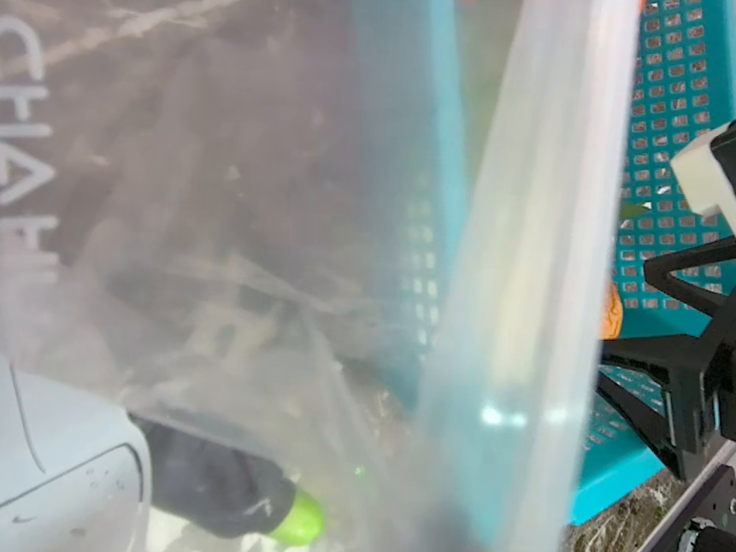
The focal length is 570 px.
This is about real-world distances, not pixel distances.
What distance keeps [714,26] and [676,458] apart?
0.255 metres

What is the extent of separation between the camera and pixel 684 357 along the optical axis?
0.240 m

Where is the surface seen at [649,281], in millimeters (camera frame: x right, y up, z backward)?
(185, -3, -360)

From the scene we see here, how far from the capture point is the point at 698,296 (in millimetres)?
330

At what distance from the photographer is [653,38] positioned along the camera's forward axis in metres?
0.366

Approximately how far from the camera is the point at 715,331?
0.798ft

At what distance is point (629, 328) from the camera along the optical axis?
39.6cm

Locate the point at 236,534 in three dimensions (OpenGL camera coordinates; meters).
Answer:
(-0.050, -0.095, -0.250)

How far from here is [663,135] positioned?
37.2 centimetres

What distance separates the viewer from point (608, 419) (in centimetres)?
31.3

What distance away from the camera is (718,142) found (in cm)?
22.6

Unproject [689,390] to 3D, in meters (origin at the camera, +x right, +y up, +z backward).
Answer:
(0.139, -0.046, -0.239)

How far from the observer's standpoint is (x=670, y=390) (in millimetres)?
247
